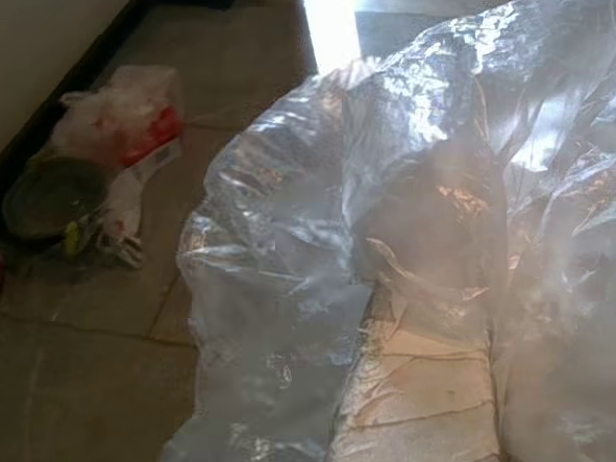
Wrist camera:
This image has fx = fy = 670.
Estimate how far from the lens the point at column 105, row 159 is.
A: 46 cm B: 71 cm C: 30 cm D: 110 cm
D
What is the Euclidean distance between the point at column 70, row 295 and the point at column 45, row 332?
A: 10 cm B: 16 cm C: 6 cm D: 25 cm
C
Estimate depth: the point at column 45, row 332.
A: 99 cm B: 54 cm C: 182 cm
A
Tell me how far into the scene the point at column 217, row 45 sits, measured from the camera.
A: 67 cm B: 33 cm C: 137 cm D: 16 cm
C
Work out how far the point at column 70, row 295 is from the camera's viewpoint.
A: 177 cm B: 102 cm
B
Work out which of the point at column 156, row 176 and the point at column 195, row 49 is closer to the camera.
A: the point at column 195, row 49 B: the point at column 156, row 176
B
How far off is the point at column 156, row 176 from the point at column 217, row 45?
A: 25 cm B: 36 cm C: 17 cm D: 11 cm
B
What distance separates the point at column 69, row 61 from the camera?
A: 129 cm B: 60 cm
A
